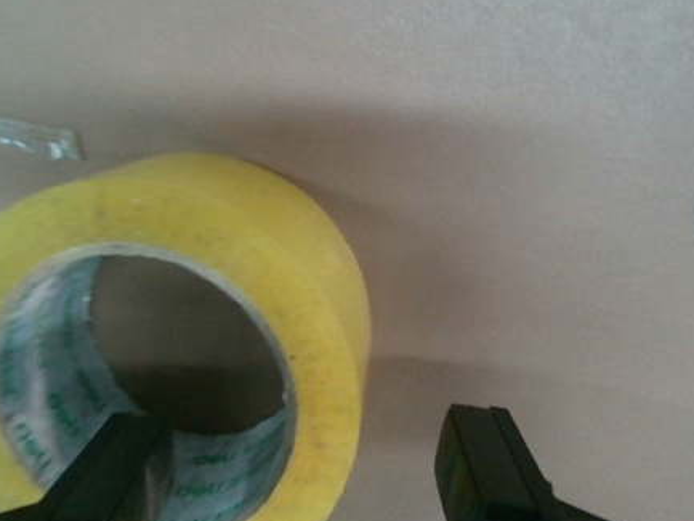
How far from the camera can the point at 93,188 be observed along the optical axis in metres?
0.136

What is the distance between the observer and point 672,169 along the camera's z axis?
0.556ft

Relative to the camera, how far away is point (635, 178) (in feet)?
0.561

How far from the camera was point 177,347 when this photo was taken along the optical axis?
0.650 ft

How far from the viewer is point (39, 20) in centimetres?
17.3

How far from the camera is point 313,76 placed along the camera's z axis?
0.171m

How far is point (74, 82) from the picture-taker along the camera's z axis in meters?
0.178

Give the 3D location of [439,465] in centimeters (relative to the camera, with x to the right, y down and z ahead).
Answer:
(2.2, 4.9, 15.0)

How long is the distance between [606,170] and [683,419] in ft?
0.270

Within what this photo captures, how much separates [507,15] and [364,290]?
8.6 centimetres

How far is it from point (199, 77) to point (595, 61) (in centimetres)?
10.9

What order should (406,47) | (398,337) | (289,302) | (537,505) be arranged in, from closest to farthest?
(537,505), (289,302), (406,47), (398,337)

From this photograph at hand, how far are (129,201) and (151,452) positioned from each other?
0.176ft

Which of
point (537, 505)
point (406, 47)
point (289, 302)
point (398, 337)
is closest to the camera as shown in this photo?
point (537, 505)

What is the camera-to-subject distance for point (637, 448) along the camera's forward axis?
19.6 centimetres

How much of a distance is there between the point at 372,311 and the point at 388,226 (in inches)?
1.07

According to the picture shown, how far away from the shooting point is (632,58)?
0.162m

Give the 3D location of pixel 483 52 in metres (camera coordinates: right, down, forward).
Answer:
(0.037, -0.057, 0.165)

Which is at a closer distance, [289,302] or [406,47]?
[289,302]

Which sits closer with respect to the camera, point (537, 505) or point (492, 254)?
point (537, 505)

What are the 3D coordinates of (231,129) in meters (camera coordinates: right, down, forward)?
(-0.033, -0.038, 0.178)

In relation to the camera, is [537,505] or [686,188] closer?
[537,505]

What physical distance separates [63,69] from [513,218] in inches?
5.41
